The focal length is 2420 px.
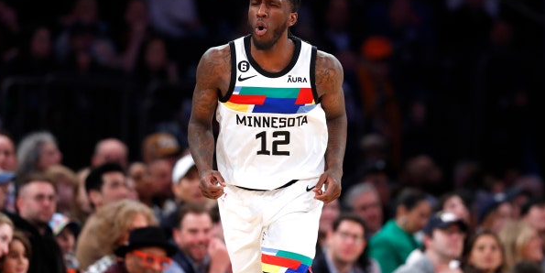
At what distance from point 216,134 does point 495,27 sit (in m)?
8.72

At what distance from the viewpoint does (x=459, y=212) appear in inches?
975

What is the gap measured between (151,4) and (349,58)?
8.59 ft

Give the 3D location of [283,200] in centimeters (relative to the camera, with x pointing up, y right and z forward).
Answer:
(-37, 6, 1417)

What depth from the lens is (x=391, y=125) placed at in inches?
1203

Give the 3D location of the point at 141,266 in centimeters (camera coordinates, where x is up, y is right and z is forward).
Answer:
(-94, -95, 1758)

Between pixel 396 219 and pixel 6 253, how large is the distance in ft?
27.8

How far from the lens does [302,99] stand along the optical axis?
14.1 m

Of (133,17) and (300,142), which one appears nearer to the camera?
(300,142)

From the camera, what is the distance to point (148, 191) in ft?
76.1

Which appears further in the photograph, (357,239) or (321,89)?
(357,239)

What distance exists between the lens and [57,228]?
63.6ft

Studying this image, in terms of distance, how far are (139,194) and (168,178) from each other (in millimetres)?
472

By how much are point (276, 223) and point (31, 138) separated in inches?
390

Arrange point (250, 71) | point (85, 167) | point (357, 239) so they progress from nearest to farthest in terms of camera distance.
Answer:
point (250, 71)
point (357, 239)
point (85, 167)

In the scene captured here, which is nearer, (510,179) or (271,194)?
(271,194)

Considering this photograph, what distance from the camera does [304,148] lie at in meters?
14.3

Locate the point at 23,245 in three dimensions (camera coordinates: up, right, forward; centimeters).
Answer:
(-74, -170, 1648)

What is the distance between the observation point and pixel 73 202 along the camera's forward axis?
22.0 meters

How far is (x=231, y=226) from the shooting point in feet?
47.4

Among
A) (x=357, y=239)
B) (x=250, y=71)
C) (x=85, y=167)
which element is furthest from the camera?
(x=85, y=167)

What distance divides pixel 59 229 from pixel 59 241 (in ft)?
1.36

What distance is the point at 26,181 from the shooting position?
776 inches
